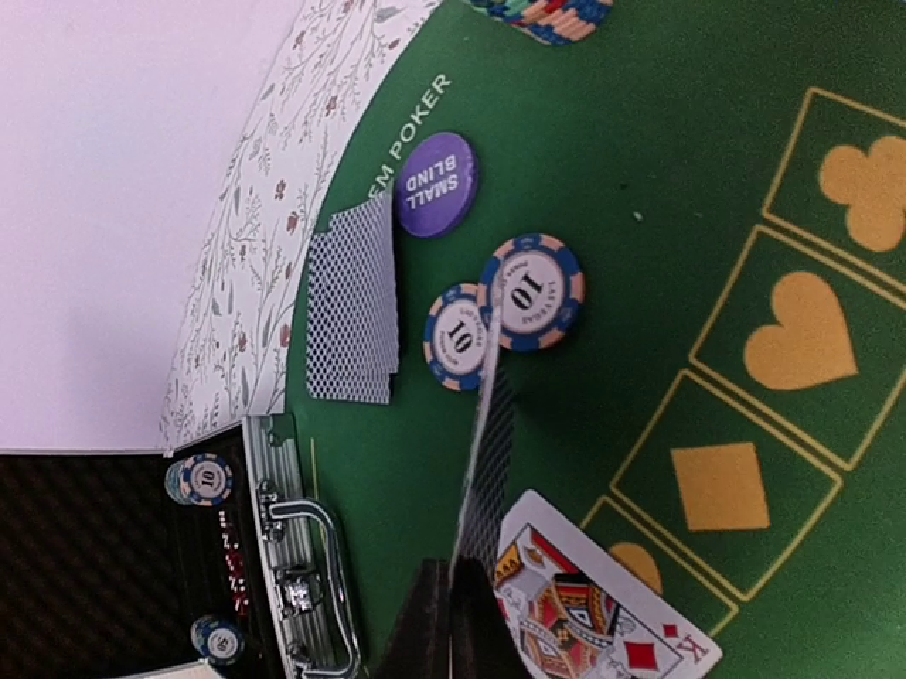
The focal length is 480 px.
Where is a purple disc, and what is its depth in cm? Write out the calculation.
Position in the image: (439, 177)
Edge pixels: (413, 233), (461, 137)
Apparent size = √((461 − 413)² + (233 − 137)²) = 107 px
Actual size ≈ 4.5 cm
Depth = focal length × actual size / apparent size = 480 × 4.5 / 107 = 20.2 cm
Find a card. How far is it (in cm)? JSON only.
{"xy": [586, 621], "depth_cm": 13.1}
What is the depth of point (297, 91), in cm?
32.3
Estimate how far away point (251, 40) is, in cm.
35.0
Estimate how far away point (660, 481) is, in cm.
12.5
